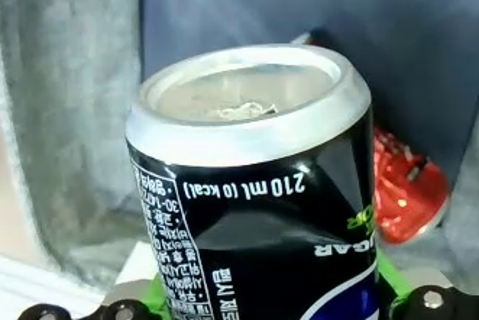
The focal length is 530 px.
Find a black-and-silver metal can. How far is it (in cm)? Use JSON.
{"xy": [258, 226], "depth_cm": 9.9}
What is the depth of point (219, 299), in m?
0.106
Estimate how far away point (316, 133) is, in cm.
9.6
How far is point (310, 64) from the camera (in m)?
0.113
